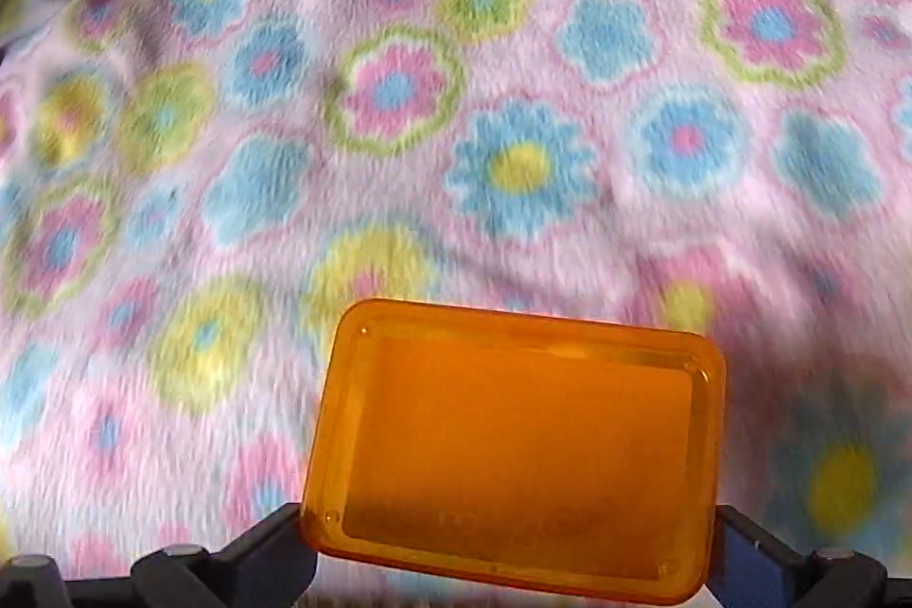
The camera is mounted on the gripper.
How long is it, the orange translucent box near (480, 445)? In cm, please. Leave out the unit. 8
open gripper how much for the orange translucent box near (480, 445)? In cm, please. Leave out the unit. 5
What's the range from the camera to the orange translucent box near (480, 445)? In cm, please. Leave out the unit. 13
